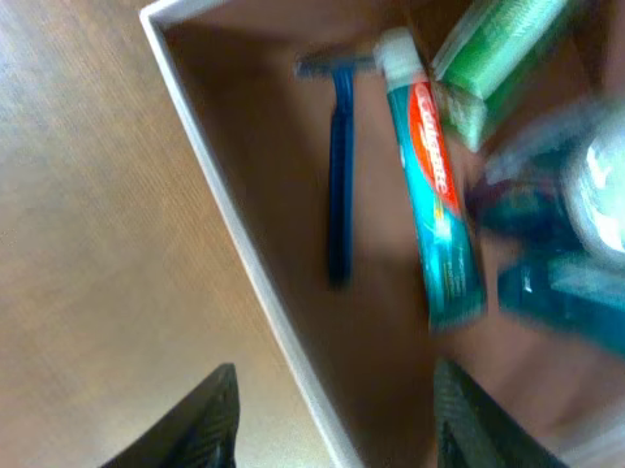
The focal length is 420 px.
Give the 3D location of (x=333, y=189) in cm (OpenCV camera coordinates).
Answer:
(1.2, -2.4, 22.3)

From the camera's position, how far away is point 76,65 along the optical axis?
8.60 inches

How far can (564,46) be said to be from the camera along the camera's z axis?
8.65 inches

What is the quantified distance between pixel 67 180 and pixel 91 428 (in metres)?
0.132

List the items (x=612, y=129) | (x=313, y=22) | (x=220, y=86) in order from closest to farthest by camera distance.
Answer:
1. (x=612, y=129)
2. (x=313, y=22)
3. (x=220, y=86)

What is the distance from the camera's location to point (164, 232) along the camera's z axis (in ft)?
0.733

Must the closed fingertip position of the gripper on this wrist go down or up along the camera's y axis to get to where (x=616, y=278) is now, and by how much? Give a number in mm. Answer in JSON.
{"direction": "up", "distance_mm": 20}

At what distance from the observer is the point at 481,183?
0.710 feet

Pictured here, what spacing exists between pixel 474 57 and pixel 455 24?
0.056 meters

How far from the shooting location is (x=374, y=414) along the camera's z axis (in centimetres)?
22.9

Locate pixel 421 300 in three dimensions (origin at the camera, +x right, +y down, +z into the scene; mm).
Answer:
(59, 36, 228)

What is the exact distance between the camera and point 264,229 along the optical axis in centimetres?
22.3

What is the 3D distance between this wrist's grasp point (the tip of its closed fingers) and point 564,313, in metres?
0.121

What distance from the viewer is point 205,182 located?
0.223 meters

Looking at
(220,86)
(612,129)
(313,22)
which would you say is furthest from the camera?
(220,86)

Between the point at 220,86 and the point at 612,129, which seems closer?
the point at 612,129

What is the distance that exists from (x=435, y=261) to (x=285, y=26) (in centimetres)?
13.6

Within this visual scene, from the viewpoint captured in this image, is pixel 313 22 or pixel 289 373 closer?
pixel 313 22

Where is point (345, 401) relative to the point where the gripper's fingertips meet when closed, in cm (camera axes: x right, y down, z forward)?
(1.5, 5.6, 13.4)

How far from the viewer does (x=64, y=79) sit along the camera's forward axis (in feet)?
0.718

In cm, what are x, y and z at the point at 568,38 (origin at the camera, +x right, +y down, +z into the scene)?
(13.7, -10.5, 21.9)

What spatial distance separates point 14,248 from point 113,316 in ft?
0.202

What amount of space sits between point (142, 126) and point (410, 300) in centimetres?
16.9

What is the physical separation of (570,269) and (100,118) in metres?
0.228

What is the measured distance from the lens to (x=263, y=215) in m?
0.223

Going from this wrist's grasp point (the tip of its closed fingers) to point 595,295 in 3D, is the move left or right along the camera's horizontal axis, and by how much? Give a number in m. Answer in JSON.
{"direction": "right", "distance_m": 0.096}

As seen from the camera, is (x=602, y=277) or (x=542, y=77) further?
(x=542, y=77)
